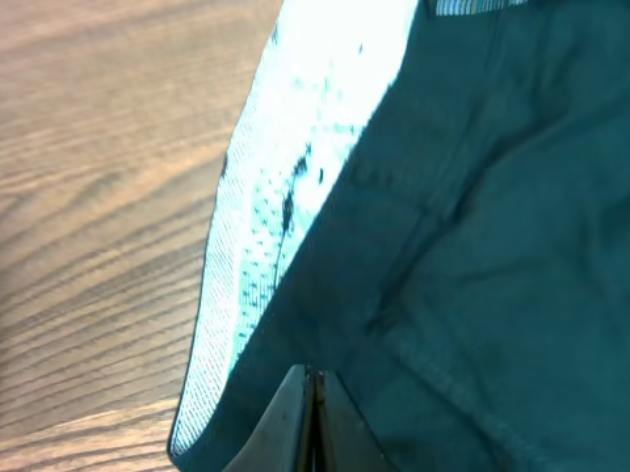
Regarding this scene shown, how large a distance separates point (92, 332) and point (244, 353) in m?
0.079

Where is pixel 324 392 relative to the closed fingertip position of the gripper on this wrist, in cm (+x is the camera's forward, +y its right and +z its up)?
(-1.6, 0.2, 0.5)

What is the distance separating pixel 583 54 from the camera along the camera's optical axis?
22.0 centimetres

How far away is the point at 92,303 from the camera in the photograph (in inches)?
8.44

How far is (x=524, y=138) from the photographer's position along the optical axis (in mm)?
215

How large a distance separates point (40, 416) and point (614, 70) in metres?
0.337

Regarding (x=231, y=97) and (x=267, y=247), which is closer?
(x=267, y=247)

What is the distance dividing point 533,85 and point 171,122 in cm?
19.2

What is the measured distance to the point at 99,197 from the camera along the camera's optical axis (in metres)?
0.225

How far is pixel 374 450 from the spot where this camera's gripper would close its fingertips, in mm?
38

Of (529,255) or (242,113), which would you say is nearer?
(529,255)

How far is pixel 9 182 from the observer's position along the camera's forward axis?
230 mm

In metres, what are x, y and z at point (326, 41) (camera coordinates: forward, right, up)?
(0.225, 0.006, 0.103)

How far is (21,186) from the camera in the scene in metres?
0.229

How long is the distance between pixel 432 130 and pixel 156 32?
16.4 cm

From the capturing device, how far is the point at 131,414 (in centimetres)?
20.3

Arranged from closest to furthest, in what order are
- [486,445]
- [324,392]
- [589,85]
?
[324,392], [486,445], [589,85]

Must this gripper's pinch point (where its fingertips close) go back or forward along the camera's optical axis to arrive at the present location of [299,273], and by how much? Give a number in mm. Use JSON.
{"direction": "forward", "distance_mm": 111}

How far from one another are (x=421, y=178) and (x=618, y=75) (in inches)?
4.62

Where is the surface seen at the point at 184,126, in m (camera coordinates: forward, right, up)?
(0.229, -0.070, 0.059)

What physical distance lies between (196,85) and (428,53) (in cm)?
12.6

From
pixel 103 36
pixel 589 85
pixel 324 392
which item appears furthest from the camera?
pixel 103 36

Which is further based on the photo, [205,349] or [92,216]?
[92,216]

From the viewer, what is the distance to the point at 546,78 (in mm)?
219

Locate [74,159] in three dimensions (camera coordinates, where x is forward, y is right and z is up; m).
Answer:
(0.230, -0.130, 0.042)

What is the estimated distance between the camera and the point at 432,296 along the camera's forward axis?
0.204 metres

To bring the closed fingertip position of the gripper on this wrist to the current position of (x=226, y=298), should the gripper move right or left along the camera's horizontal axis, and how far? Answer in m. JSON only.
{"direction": "left", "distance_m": 0.042}
